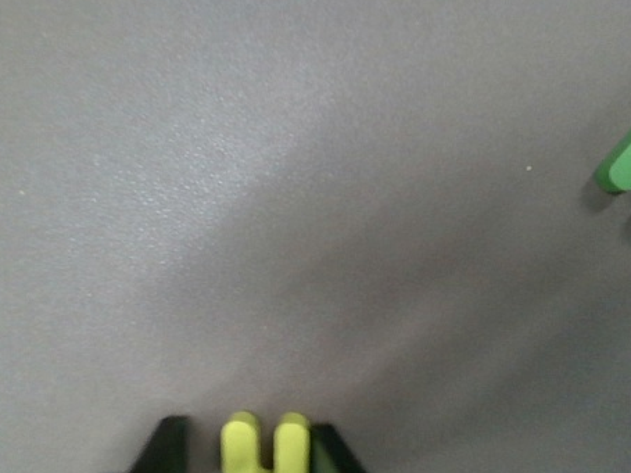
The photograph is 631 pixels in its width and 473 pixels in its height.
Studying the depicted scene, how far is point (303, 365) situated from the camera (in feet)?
0.486

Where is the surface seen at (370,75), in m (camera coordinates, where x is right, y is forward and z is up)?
(0.014, 0.143, 0.042)

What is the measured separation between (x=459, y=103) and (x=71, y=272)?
0.380ft

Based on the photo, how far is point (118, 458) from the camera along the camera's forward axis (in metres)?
0.151

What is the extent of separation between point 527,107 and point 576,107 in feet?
0.040

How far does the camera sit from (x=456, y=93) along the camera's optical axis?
14.3 cm

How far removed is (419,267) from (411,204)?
1.7cm

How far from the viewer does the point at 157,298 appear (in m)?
0.148

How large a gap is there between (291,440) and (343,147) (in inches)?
3.12

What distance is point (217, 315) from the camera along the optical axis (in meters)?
0.148

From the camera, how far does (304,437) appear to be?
14.3 cm

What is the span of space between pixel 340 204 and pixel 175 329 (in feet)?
0.189

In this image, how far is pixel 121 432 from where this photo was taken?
15.1cm

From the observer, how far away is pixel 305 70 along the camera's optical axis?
14.3cm

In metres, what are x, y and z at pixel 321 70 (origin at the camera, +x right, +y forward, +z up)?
(0.001, 0.143, 0.044)

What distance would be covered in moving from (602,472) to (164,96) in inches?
6.18

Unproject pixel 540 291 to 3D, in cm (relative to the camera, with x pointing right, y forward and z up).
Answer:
(5.9, 14.6, -1.5)

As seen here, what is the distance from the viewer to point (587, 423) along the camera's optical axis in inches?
5.83
